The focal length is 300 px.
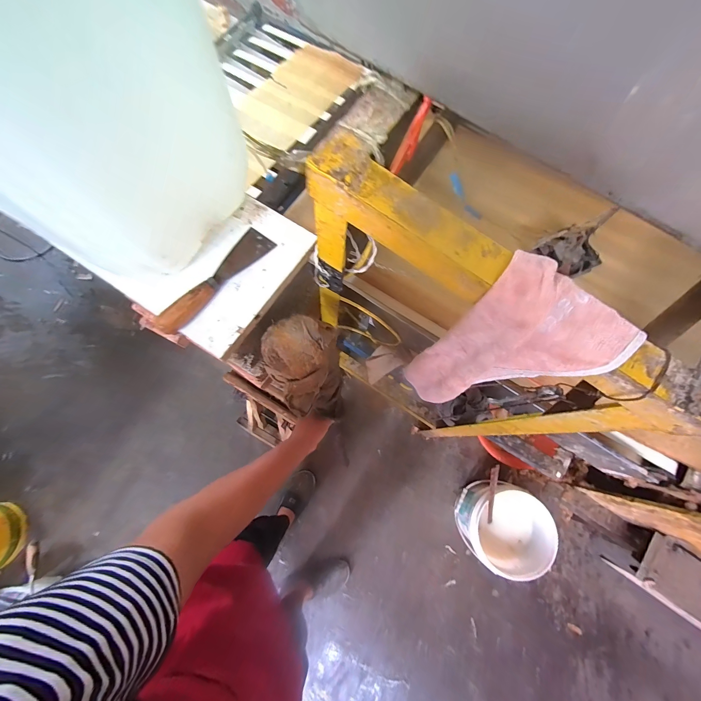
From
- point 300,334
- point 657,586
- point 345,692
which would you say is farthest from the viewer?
point 345,692

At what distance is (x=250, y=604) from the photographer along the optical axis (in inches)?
21.98

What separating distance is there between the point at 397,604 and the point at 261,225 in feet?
4.349

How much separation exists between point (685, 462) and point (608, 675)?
96.3 cm

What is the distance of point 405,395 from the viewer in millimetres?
981

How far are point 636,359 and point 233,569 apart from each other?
69.9 cm

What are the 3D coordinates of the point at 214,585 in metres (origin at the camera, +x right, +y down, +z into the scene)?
(-0.232, 0.403, 0.520)

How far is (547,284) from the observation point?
0.813 ft

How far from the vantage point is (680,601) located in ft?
2.602

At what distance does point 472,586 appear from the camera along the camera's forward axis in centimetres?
111.5

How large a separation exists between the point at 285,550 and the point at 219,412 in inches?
23.23

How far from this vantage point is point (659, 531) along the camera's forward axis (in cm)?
80.6

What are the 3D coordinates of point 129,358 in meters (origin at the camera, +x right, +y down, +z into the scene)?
(-0.974, 0.035, 1.339)

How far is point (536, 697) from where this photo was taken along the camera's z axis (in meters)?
1.025

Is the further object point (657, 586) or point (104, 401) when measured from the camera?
point (104, 401)

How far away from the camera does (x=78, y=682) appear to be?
0.516 feet

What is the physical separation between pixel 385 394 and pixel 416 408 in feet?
0.357

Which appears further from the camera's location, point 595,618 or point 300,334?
point 595,618

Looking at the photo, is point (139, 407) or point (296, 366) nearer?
point (296, 366)

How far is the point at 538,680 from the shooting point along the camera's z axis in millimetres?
1041

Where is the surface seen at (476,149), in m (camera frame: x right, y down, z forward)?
(0.343, -0.547, 0.828)

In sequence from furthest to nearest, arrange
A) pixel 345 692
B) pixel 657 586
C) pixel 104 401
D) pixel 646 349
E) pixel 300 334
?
pixel 104 401
pixel 345 692
pixel 657 586
pixel 300 334
pixel 646 349

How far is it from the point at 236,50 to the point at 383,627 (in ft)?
7.101
